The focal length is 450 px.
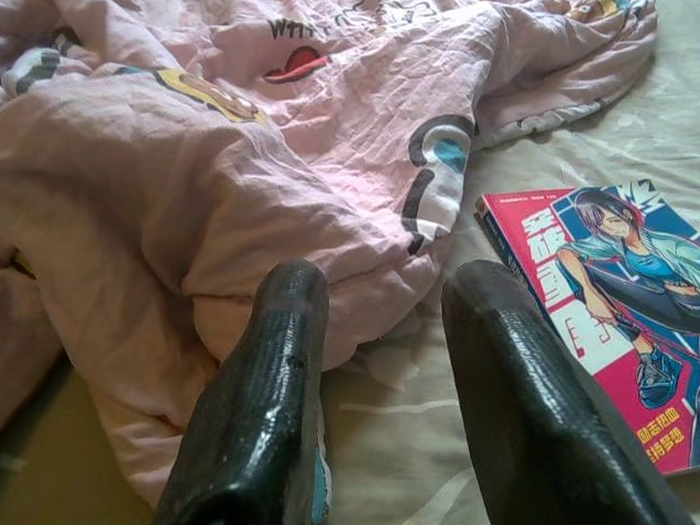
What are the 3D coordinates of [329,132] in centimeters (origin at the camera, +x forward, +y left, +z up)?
(34.8, 1.6, 10.2)

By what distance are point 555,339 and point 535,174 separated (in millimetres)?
352

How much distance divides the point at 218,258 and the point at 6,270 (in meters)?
0.121

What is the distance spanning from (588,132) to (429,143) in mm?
224

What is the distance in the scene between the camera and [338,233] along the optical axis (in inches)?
8.58

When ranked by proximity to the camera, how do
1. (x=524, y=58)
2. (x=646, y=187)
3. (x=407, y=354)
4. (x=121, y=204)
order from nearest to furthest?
(x=121, y=204) → (x=407, y=354) → (x=646, y=187) → (x=524, y=58)

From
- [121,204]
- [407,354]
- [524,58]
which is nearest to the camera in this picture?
[121,204]

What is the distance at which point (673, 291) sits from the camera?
0.950ft

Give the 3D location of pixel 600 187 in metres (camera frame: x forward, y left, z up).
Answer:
(0.367, -0.210, 0.063)

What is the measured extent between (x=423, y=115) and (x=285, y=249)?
0.178 meters

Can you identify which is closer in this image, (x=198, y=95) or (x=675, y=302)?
(x=198, y=95)

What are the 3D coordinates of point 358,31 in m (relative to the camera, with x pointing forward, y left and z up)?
(0.432, -0.008, 0.227)

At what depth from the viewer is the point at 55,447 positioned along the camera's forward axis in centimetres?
22.3

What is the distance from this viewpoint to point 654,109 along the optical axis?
18.40 inches

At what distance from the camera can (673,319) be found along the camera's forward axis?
0.897ft

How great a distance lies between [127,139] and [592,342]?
272 millimetres

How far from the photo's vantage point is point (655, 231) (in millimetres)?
330

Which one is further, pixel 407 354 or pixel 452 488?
pixel 407 354

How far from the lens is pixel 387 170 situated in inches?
12.48

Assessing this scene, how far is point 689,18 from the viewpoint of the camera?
0.619 metres

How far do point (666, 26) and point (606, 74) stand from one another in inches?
9.24

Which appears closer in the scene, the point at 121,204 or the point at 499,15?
the point at 121,204

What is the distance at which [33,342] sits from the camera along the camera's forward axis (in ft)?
0.749
